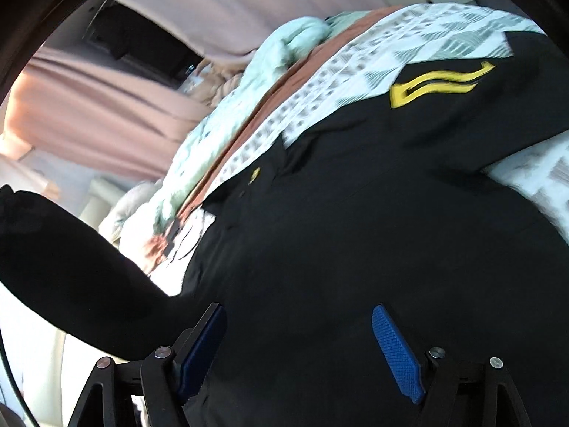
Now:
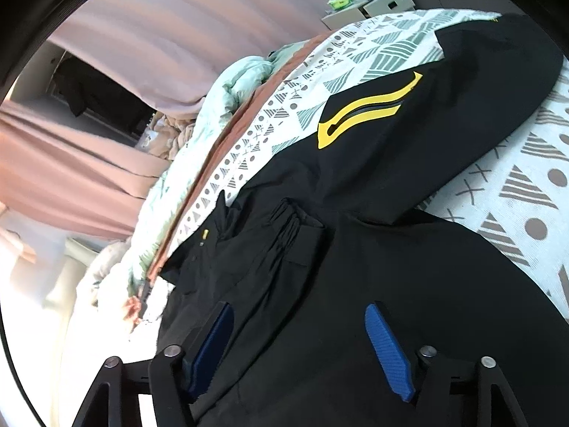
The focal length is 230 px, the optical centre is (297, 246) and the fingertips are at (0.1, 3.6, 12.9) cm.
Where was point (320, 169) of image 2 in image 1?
[392, 124]
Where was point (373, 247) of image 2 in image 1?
[439, 197]
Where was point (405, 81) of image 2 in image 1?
[475, 67]
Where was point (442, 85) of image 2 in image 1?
[510, 78]
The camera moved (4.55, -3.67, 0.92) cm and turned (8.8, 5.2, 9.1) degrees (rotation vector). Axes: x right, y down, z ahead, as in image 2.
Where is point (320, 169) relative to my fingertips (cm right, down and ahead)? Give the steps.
In image 1: (392, 124)
Lens distortion: too large to triangulate
Estimated depth ≈ 23.5 cm
Right of the camera ≈ 2.4 cm
Down from the camera ≈ -8.3 cm
Offset = (right, down, depth) - fingertips = (2.4, -8.3, 23.5) - (0.1, 3.6, 12.9) = (2.3, -11.9, 10.6) cm
Between the fingers? no
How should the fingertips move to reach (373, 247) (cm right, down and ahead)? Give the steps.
In image 1: (439, 197)
Lens distortion: too large to triangulate
Estimated depth ≈ 16.2 cm
Right of the camera ≈ 5.6 cm
Down from the camera ≈ 0.1 cm
Offset = (right, down, depth) - fingertips = (5.6, 0.1, 16.2) - (0.1, 3.6, 12.9) = (5.5, -3.5, 3.3) cm
Between the fingers? no
